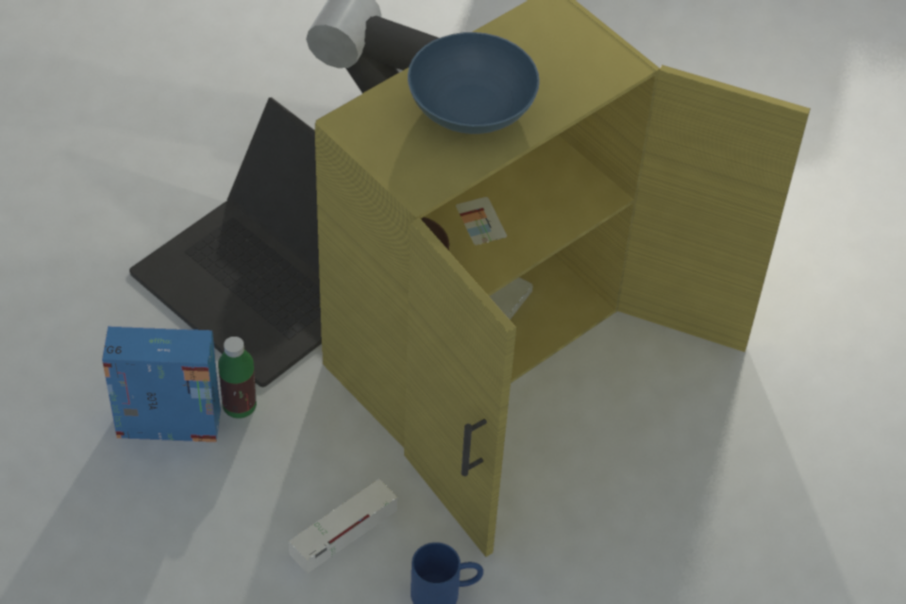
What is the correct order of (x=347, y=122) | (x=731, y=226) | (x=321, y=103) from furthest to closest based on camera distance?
(x=321, y=103) → (x=731, y=226) → (x=347, y=122)

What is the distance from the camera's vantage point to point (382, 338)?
9.266ft

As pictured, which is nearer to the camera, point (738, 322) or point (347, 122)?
point (347, 122)

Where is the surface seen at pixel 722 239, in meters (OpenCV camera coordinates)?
(0.423, -0.098, 2.934)

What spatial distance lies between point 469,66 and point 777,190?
50.8cm

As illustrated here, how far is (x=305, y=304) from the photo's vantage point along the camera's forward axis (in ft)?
10.293

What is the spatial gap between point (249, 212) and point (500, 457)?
82.2 centimetres

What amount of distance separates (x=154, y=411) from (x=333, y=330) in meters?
0.307

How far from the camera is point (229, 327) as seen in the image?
10.178 ft

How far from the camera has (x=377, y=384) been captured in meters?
2.935

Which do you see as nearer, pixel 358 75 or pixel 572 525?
pixel 572 525

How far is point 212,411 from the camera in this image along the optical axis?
9.541 feet

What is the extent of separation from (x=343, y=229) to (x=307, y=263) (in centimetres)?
46.5

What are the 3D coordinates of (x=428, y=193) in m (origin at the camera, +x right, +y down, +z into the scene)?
(-0.033, -0.147, 2.552)

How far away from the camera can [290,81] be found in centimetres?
347.5

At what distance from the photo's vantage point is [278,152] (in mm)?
3191

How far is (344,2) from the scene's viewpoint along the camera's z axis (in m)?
3.130
